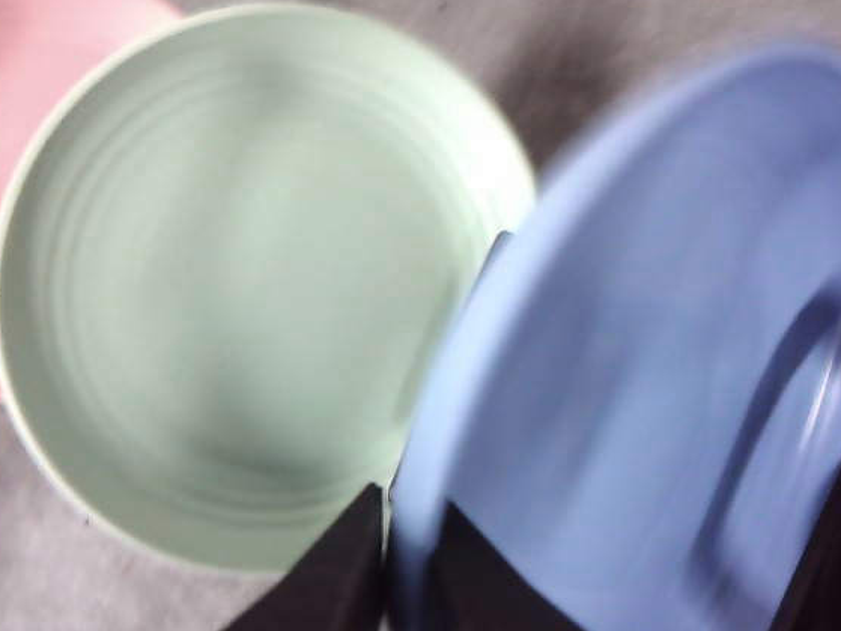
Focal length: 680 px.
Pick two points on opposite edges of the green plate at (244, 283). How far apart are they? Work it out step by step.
Physical size ≈ 18.8 cm
Edge pixels: (102, 520), (362, 17)
Size in the image = √((362 - 102)² + (520 - 17)²) = 566 px
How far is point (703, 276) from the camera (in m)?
0.160
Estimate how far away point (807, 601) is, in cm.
21.0
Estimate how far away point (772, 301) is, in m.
0.177
